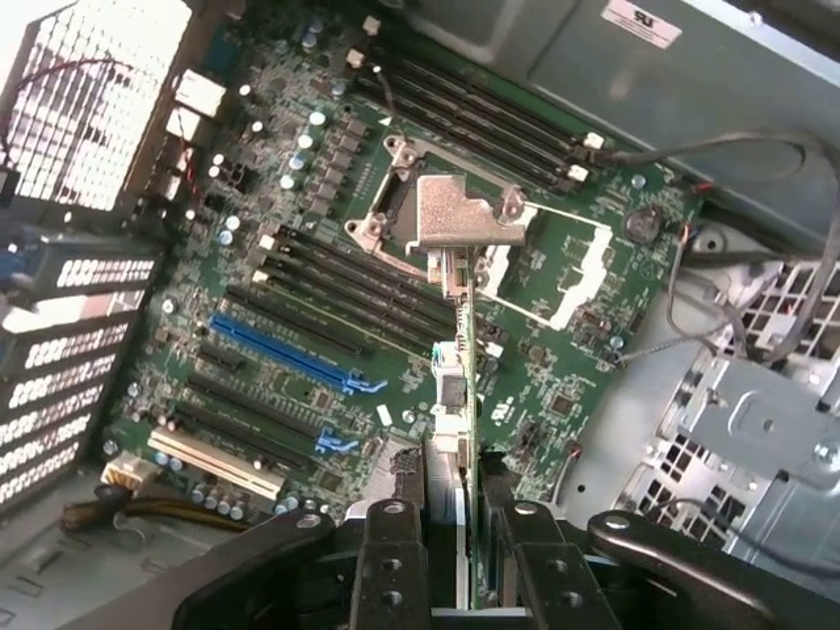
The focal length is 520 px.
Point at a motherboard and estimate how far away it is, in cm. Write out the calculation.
Position in the image: (293, 364)
Edges: (175, 225), (620, 365)
Size in the image = sqrt((620 - 175)^2 + (365 - 225)^2) = 467 px
Physical size ≈ 28.7 cm
Distance from the camera = focal length * physical size / size in the image = 520 * 28.7 / 467 = 32.0 cm
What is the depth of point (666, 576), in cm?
9.1
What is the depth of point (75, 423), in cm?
29.8
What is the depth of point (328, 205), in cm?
31.2
